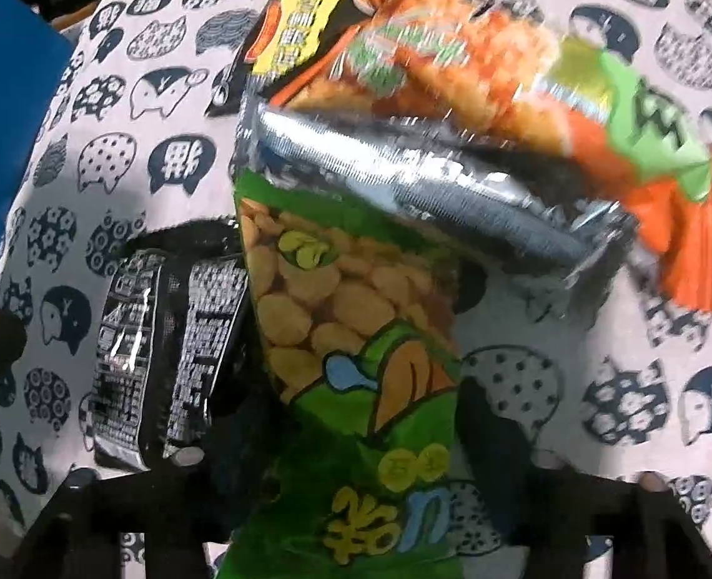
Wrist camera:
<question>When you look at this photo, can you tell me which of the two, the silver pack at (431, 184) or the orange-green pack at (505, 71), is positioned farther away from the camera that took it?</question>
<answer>the silver pack</answer>
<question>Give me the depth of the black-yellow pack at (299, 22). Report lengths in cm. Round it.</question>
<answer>approximately 13 cm</answer>
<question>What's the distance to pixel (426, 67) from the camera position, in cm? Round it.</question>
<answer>approximately 8 cm</answer>
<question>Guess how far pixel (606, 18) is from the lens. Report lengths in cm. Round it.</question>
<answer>approximately 13 cm</answer>
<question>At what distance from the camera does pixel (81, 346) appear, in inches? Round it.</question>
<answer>approximately 6 in</answer>
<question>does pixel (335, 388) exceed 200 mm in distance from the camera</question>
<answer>no</answer>
